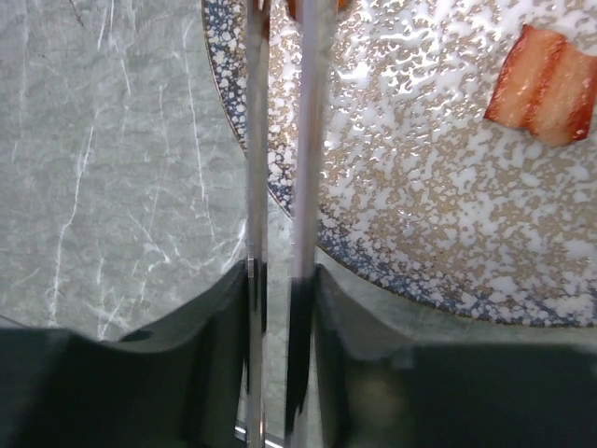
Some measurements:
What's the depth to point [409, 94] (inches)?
6.2 inches
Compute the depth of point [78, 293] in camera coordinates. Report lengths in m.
0.306 meters
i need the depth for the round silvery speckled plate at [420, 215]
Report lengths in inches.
6.6 inches
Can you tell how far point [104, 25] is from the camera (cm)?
21.8 centimeters
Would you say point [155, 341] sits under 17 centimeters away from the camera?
yes
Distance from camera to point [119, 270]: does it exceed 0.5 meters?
no
